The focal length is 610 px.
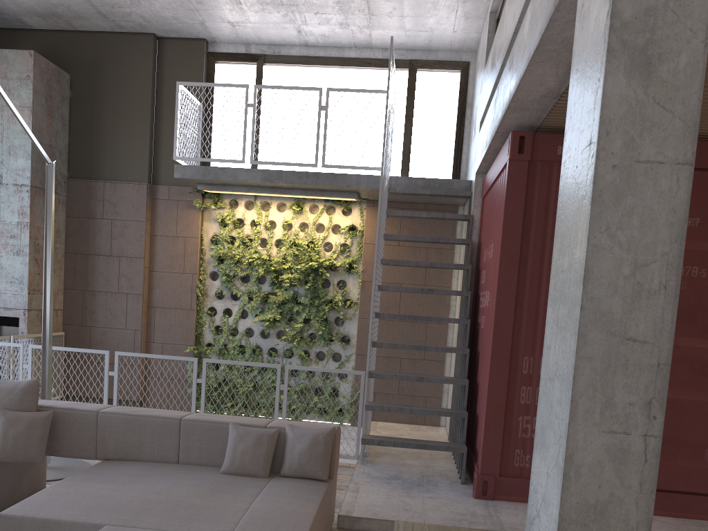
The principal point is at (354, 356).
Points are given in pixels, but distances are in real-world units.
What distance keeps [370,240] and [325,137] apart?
149cm

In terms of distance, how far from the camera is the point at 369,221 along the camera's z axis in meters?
8.15

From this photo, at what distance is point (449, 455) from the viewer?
22.0ft

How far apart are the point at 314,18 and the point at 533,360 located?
5.16 metres

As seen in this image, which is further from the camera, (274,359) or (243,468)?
(274,359)

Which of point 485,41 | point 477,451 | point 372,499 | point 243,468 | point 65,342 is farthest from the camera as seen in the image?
point 65,342

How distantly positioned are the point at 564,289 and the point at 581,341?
313 millimetres

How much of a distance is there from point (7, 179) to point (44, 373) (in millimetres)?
3655

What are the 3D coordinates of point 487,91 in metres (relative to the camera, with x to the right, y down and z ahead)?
(1.36, -2.71, 6.18)

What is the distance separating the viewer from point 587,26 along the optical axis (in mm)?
2380

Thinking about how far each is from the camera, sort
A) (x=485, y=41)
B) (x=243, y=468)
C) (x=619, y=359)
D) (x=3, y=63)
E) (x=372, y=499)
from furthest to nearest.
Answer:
(x=3, y=63), (x=485, y=41), (x=372, y=499), (x=243, y=468), (x=619, y=359)

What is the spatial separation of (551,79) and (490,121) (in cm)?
175

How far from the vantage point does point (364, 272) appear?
8.22 m

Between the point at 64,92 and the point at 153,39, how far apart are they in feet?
4.62

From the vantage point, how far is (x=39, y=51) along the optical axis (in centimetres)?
832

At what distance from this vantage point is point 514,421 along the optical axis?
204 inches

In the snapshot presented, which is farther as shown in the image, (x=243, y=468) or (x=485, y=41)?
(x=485, y=41)

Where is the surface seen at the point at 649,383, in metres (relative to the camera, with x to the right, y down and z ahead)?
(1.06, 0.10, 2.17)

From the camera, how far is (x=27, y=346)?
25.4ft

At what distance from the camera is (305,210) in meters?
8.40

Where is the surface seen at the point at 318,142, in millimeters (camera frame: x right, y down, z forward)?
(-430, -2585, 7322)

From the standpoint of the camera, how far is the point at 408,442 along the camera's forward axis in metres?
5.66
